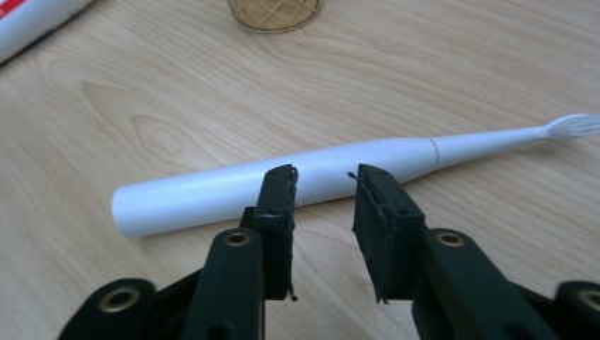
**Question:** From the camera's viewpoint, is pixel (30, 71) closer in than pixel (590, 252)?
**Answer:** no

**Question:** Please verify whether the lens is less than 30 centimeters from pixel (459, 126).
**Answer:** yes

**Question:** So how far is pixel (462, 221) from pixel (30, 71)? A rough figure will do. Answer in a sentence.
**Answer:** The segment joining pixel (462, 221) and pixel (30, 71) has a length of 30 centimeters.

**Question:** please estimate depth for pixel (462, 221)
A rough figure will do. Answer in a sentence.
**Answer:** Relative to the camera, pixel (462, 221) sits at a depth of 14 centimeters.

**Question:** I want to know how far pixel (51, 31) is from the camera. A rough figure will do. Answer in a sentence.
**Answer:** Seen from the camera, pixel (51, 31) lies at a depth of 25 centimeters.

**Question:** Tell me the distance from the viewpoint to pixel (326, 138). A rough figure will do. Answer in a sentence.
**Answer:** The distance from the camera to pixel (326, 138) is 17 centimeters.

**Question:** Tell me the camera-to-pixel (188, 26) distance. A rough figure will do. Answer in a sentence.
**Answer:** Seen from the camera, pixel (188, 26) lies at a depth of 23 centimeters.

